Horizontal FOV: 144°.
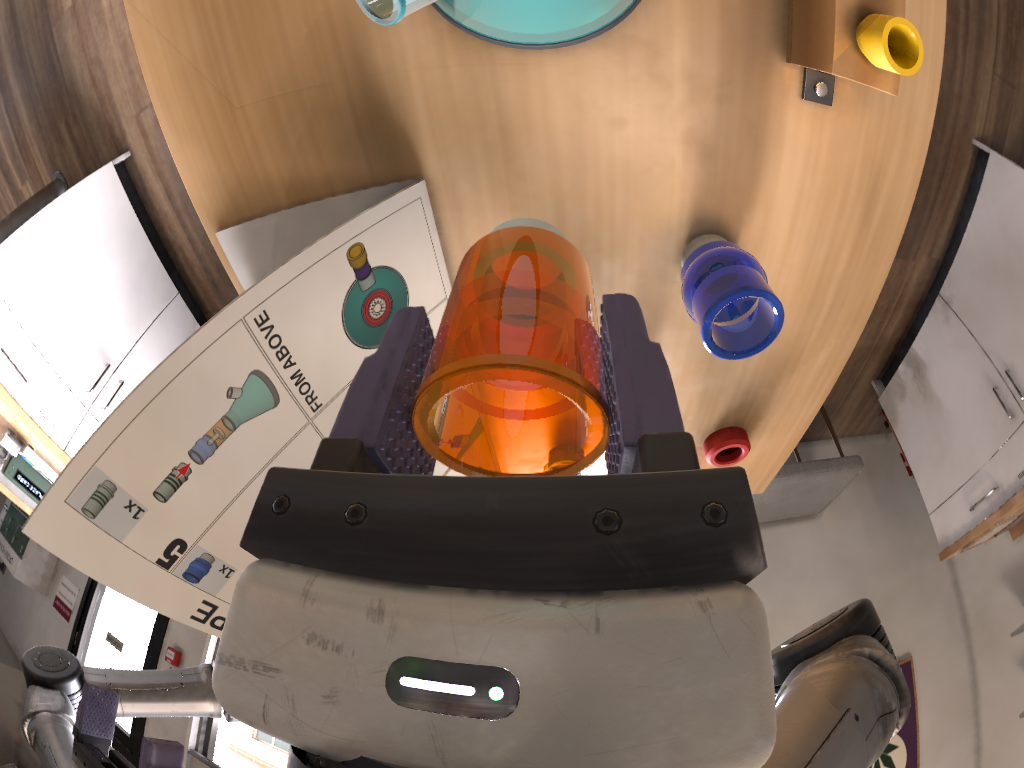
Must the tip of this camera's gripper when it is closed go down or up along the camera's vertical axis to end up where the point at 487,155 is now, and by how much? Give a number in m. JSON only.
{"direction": "up", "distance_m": 0.127}

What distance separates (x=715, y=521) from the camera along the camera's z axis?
57mm

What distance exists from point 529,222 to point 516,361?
85 mm

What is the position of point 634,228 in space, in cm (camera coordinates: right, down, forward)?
(8.2, -10.4, 25.1)

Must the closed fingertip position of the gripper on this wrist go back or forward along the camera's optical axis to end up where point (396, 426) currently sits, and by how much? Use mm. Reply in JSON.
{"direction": "back", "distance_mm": 34}

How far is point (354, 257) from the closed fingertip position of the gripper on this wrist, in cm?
13.6

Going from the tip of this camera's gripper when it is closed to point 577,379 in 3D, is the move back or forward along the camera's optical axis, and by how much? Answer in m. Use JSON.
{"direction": "back", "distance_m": 0.040}

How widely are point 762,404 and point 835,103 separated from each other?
295 millimetres

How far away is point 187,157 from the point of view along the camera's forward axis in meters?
0.210

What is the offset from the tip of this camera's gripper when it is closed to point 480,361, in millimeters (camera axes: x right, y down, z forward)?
(-9, 7, -42)

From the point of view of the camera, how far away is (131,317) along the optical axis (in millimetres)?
966

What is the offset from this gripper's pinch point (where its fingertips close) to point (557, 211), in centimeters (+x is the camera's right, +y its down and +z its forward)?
(2.7, -9.9, 11.7)

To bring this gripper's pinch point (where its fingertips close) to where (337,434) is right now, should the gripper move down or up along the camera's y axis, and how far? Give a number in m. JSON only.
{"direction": "down", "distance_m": 0.024}

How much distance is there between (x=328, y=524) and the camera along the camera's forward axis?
66 mm

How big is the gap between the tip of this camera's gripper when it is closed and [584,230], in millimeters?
161

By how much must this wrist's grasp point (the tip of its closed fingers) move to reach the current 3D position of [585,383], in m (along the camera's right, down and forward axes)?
(0.015, 0.012, -0.039)

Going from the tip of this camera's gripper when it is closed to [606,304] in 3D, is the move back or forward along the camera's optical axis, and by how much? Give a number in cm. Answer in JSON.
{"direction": "back", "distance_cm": 2.2}

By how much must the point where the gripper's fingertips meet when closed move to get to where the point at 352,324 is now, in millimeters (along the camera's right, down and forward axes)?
(-97, -23, 98)

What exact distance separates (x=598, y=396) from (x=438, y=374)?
3.8 centimetres

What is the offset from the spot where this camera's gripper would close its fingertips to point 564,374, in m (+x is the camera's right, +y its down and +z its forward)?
(0.010, 0.010, -0.041)
